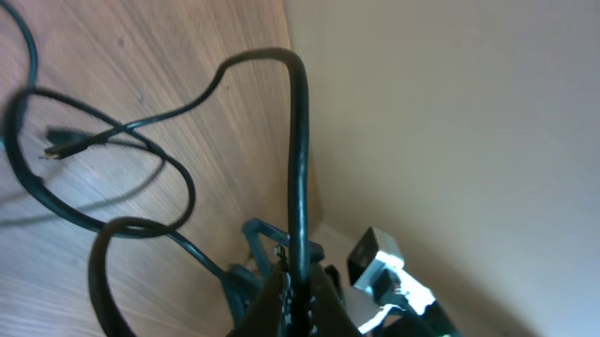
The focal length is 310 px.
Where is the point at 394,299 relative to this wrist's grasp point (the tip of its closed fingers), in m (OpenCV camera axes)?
(0.072, 0.065, 0.135)

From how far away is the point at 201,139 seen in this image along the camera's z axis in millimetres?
479

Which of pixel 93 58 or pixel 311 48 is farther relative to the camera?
pixel 311 48

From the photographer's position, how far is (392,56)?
44.1 centimetres

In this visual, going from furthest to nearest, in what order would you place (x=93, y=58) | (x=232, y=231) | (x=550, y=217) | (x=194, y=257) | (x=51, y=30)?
(x=232, y=231) → (x=194, y=257) → (x=550, y=217) → (x=93, y=58) → (x=51, y=30)

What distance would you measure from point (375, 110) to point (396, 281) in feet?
1.239

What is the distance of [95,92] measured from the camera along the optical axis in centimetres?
32.7

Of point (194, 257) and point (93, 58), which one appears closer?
point (93, 58)

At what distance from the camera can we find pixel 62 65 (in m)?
0.294

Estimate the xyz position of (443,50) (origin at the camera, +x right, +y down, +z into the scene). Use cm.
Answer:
(18.3, -15.2, 38.5)

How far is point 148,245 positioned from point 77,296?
0.109 metres

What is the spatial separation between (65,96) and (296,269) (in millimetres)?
343

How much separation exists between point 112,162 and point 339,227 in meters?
0.803

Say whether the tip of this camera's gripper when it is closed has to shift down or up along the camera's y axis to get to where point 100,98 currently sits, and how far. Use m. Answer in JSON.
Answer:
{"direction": "up", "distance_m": 0.112}

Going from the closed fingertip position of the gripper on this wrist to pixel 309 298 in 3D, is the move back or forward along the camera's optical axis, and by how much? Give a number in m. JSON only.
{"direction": "back", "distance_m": 0.025}

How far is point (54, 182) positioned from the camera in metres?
0.333

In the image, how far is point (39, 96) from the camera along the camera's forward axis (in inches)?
11.42

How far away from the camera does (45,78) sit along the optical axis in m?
0.287

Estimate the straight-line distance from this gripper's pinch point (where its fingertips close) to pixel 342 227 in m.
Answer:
0.969

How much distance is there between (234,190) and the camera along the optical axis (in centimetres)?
60.8

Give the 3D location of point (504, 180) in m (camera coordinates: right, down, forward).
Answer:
(0.325, 0.017, 0.480)

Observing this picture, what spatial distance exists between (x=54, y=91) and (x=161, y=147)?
0.145 metres

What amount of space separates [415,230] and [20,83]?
76.2cm

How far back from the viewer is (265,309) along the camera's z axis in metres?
0.064

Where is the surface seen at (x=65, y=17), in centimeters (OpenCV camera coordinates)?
(-21.9, -14.2, 28.0)

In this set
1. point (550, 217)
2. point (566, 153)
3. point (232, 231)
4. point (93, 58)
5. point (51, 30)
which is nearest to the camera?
point (51, 30)
